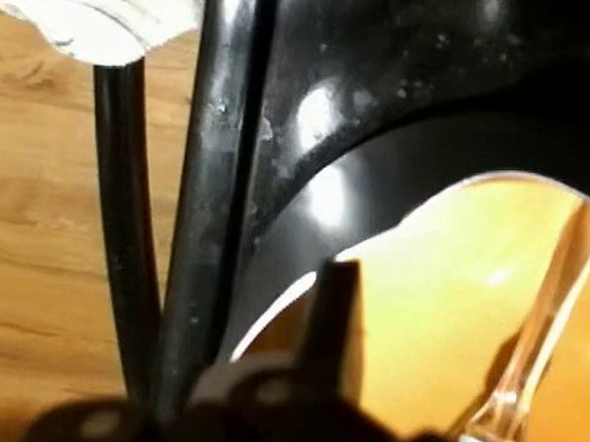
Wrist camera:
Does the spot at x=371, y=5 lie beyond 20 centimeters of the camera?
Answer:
yep
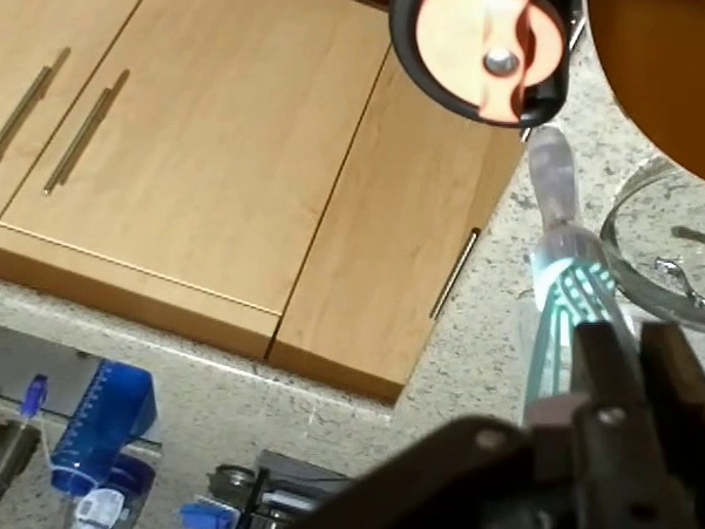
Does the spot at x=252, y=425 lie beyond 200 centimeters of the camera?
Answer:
nope
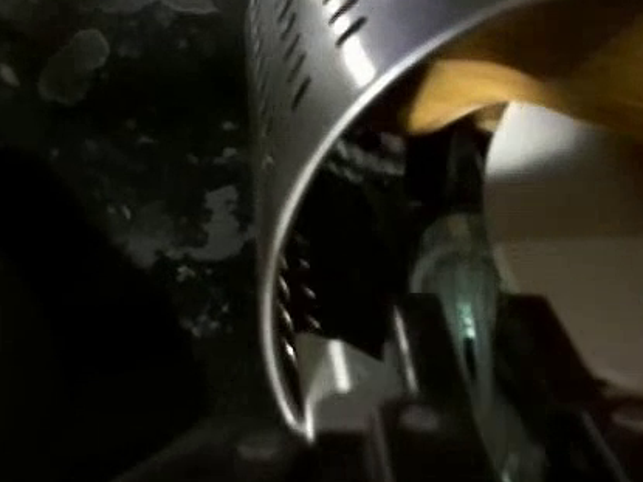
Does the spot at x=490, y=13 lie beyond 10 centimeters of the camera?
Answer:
yep
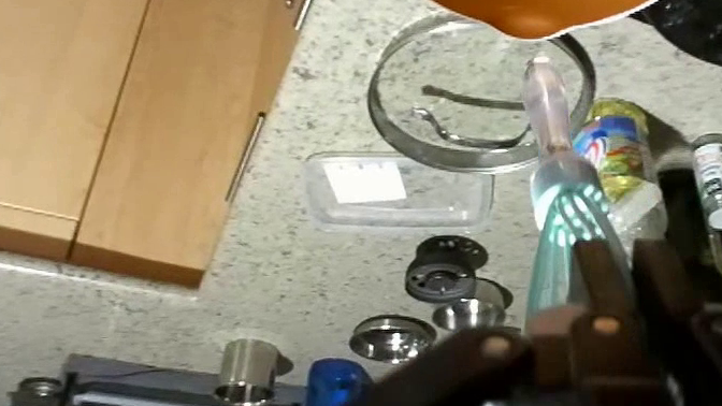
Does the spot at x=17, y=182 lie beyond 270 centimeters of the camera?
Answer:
nope
